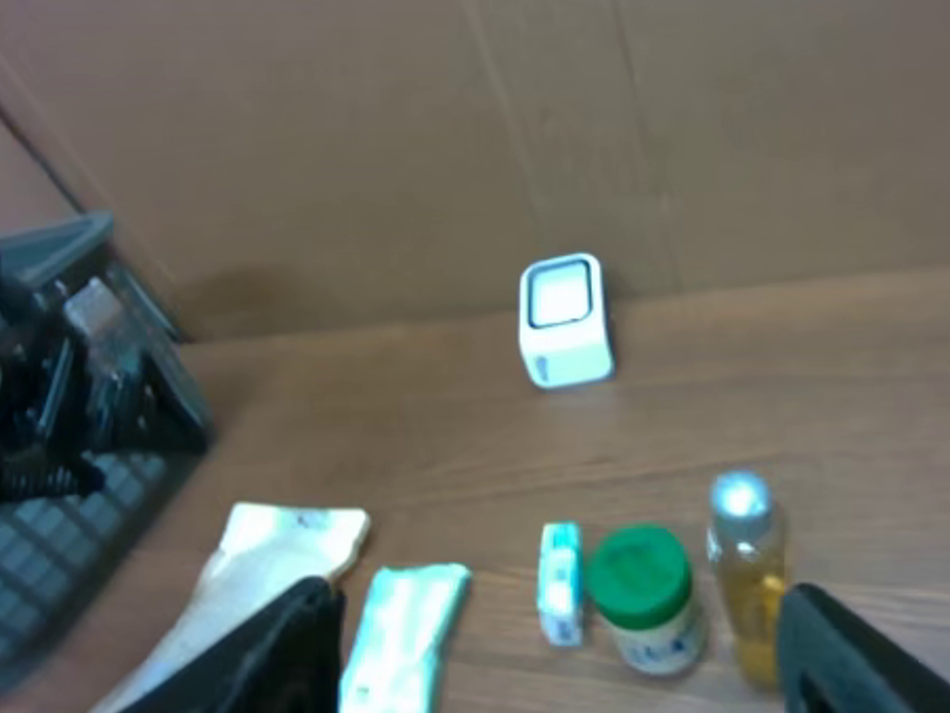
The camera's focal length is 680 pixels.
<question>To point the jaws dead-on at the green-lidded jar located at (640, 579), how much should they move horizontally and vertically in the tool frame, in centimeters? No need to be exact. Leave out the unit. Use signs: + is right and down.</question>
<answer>+4, +23</answer>
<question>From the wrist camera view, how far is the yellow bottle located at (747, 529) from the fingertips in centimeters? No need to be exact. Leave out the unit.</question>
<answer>27</answer>
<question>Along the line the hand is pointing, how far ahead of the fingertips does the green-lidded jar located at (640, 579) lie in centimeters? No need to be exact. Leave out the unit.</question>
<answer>26</answer>
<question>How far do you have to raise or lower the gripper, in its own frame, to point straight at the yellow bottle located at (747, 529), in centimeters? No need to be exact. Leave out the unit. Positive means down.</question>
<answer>+15</answer>
